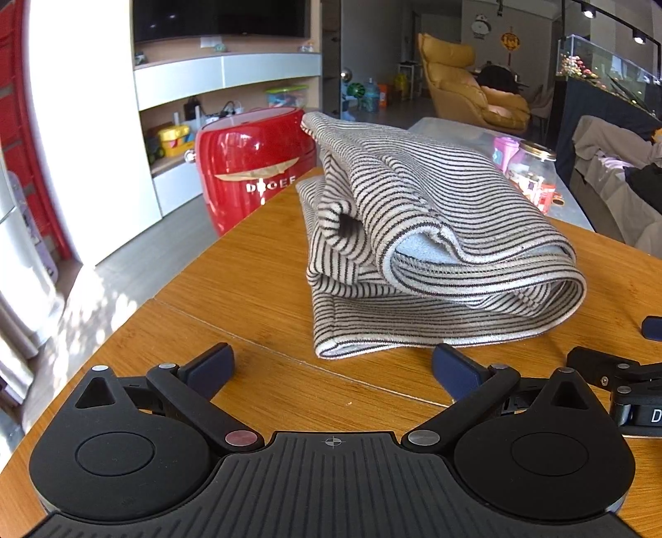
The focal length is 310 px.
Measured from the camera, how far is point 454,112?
5.984ft

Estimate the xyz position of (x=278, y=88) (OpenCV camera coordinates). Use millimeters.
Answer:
(-415, -1436, 2074)

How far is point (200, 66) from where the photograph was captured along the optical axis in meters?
1.209

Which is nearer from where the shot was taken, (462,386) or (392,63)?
(462,386)

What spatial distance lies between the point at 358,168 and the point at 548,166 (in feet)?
1.874

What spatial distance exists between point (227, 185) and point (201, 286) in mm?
387

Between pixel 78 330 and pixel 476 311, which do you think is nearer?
pixel 476 311

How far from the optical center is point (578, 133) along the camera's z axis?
1.412 m

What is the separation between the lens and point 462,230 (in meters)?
0.137

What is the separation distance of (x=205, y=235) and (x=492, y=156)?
114.9 cm

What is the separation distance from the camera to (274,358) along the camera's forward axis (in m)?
0.155

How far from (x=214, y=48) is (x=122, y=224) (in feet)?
3.714

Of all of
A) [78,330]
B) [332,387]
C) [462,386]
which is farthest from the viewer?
[78,330]

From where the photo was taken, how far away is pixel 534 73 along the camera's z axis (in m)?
3.555

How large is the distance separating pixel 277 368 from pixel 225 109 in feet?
7.054

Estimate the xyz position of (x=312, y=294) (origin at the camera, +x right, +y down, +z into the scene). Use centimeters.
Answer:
(-1.1, 1.2, 18.1)

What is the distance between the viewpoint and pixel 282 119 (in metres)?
0.518

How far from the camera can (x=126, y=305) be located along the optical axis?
90.3 centimetres

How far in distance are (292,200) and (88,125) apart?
3.912 ft

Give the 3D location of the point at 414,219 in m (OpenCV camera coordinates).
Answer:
(0.028, -0.019, 0.103)

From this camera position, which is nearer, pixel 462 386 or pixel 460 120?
pixel 462 386

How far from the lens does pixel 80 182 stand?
91.8 cm

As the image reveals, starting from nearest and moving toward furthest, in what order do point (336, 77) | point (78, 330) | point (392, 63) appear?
point (78, 330) → point (336, 77) → point (392, 63)
